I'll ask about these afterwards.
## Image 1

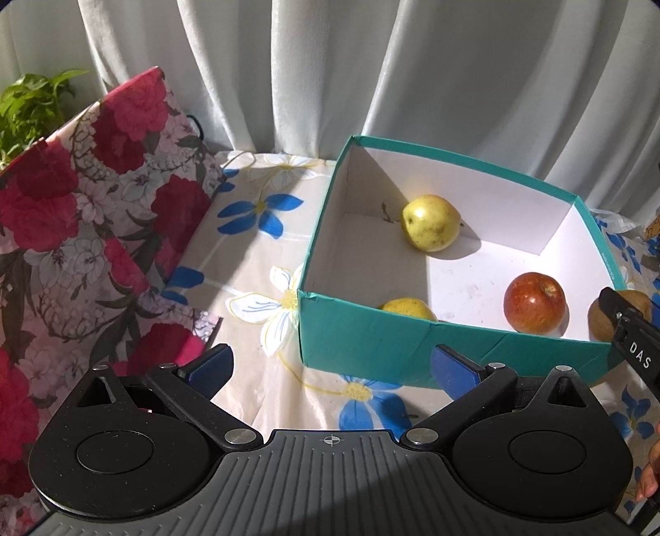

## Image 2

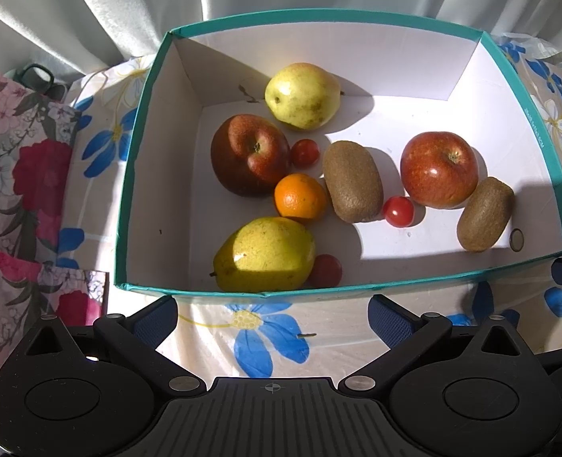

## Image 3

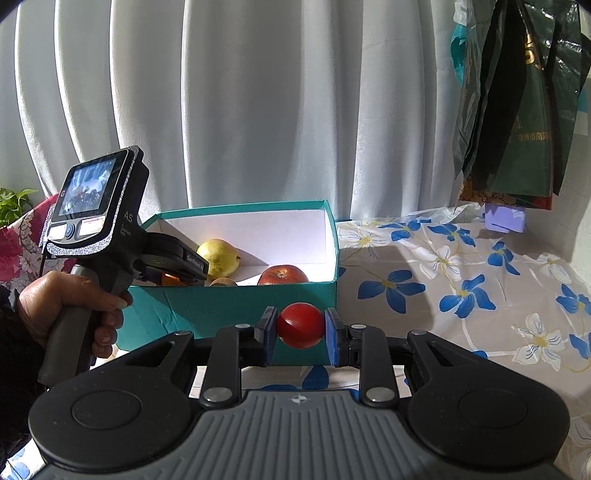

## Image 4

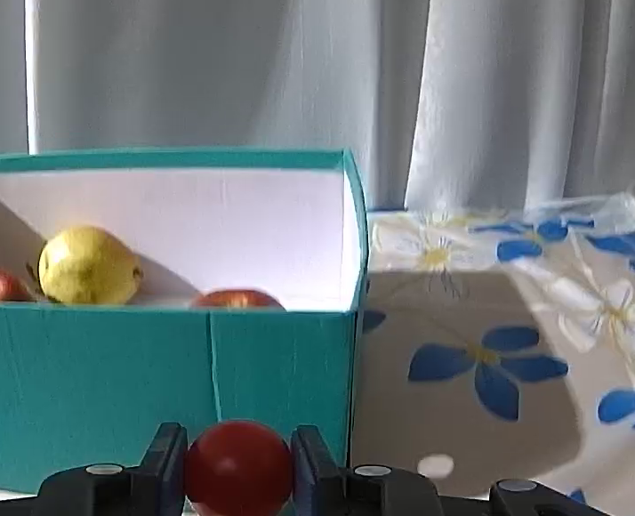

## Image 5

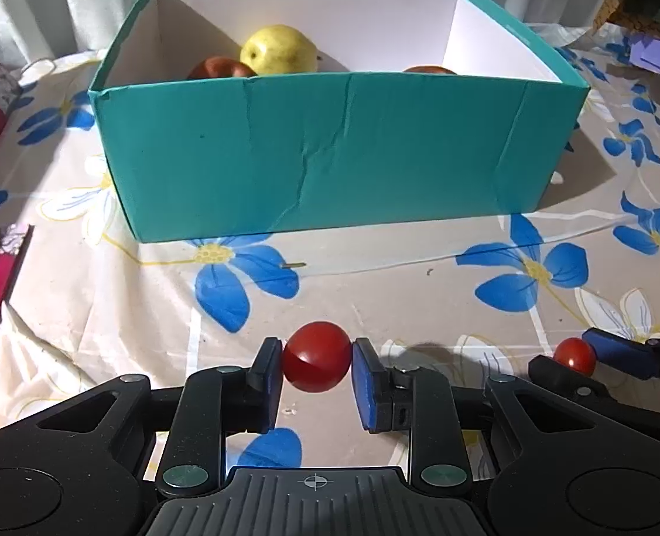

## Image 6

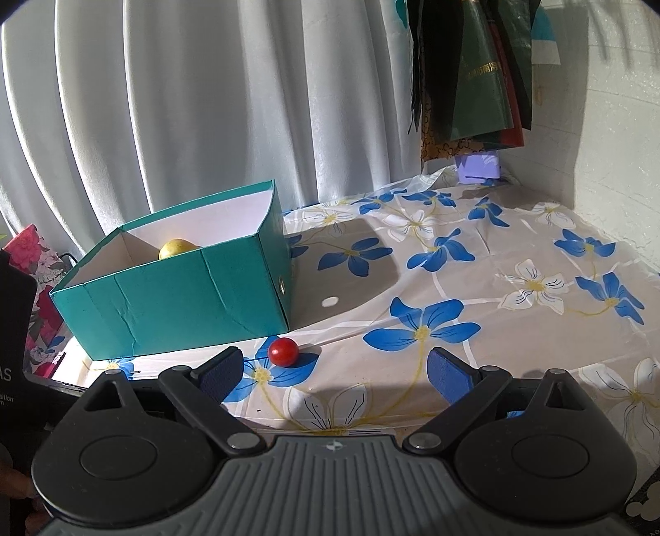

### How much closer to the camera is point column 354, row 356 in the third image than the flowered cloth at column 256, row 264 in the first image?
228 mm.

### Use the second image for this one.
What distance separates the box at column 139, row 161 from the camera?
About 168 mm.

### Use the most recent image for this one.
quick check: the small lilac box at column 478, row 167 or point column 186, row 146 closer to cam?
The small lilac box at column 478, row 167.

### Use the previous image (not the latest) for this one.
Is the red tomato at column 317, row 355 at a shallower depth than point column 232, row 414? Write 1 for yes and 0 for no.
0

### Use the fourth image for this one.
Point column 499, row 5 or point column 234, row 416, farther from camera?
Point column 499, row 5.

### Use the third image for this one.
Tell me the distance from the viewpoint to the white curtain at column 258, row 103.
About 463 mm.

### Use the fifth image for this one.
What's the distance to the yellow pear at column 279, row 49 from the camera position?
About 326 mm.

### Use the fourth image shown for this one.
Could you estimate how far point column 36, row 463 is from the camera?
About 274 mm.

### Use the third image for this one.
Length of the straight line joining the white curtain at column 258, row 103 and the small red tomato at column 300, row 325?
About 462 mm.

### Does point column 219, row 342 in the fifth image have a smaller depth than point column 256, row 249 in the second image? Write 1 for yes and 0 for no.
0

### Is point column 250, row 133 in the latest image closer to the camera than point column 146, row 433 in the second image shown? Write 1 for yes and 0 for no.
0

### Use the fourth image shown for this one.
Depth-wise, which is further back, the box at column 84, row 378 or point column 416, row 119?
Point column 416, row 119.

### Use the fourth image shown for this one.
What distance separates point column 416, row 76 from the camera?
About 570 mm.

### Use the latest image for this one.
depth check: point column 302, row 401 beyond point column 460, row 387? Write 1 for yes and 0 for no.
1

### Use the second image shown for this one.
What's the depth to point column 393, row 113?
About 278 mm.

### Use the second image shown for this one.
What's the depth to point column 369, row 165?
About 225 mm.

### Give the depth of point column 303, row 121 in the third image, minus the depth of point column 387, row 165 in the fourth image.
-111 mm.

